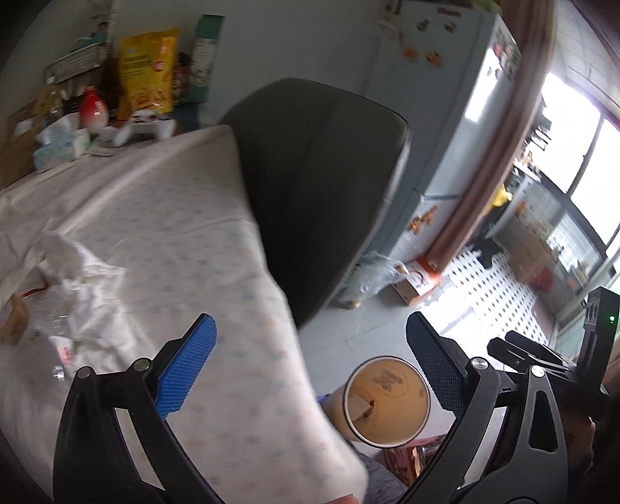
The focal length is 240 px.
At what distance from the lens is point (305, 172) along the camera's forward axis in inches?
18.79

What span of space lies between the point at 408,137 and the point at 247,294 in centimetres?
34.5

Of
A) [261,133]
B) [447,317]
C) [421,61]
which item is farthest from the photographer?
[447,317]

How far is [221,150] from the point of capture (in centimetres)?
41.2

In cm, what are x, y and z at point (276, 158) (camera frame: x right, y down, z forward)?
(-7.5, -20.1, 50.4)

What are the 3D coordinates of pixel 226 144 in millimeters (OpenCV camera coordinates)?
(-171, -211, 434)

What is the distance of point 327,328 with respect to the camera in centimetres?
101.0

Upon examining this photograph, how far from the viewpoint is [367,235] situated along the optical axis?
0.341 meters

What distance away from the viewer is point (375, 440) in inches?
18.59

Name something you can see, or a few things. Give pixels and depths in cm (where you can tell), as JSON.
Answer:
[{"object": "yellow snack bag", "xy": [149, 74], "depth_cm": 42.7}, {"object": "red-and-white bottle", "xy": [93, 113]}, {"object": "small brown box", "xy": [14, 320]}]

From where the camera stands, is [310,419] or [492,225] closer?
[310,419]

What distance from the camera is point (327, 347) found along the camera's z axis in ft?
3.085

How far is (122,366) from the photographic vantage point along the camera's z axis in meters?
0.124

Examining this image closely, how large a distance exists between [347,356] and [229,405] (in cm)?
88.6

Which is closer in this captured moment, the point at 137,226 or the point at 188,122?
the point at 137,226

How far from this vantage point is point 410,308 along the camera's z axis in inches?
46.96

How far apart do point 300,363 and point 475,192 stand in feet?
4.099

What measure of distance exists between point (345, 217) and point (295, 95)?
326 millimetres
